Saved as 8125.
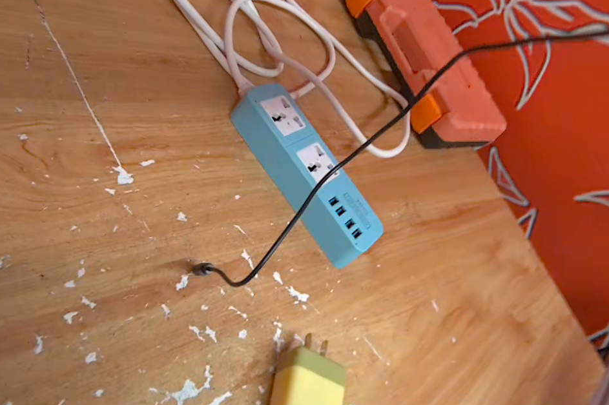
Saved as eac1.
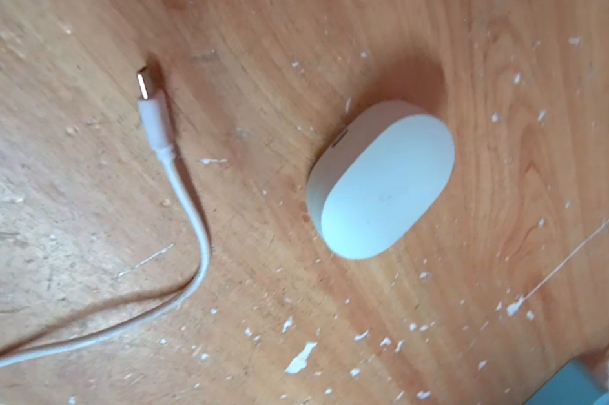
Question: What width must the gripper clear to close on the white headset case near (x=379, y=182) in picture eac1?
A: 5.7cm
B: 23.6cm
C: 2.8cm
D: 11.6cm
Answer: A

